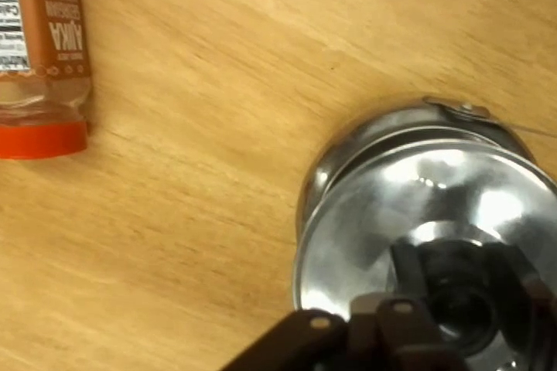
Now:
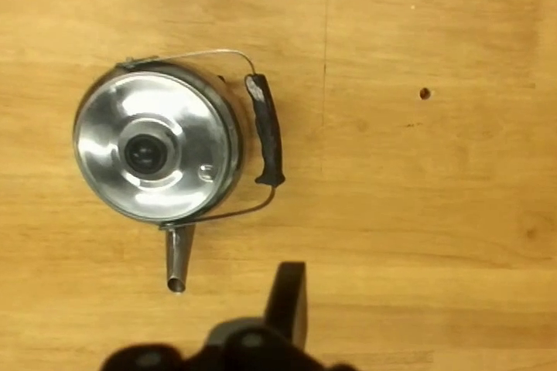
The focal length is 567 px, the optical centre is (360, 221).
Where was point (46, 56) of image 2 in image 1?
[285, 14]
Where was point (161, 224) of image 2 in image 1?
hidden
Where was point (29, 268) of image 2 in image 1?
[121, 275]
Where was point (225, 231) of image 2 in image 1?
hidden
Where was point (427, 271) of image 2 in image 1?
out of view
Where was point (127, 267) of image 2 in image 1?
[249, 323]
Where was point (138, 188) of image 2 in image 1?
hidden
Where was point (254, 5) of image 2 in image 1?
out of view
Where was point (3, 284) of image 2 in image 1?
[76, 281]
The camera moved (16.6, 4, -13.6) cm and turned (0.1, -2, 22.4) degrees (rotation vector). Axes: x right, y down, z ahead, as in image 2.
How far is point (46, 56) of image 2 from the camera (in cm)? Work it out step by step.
In image 1: (285, 14)
Lens distortion: small
With the camera's turn undone = (285, 14) rotated by (-0.1, 2, -22.4) degrees = (232, 56)
Shift in x = 232 - 46 = 186 px
Pixels from centre = 232 - 360 = -128 px
Depth = (focal length * move right - pixels from centre * move ahead) / shift = (567 * 16.6 - (-128) * (-13.6)) / 186 = (9412.2 - 1740.8) / 186 = 7671.4 / 186 = 41.2 cm
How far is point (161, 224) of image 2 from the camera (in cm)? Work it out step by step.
In image 1: hidden, so can't triangulate
Depth by eye: about 38.1 cm
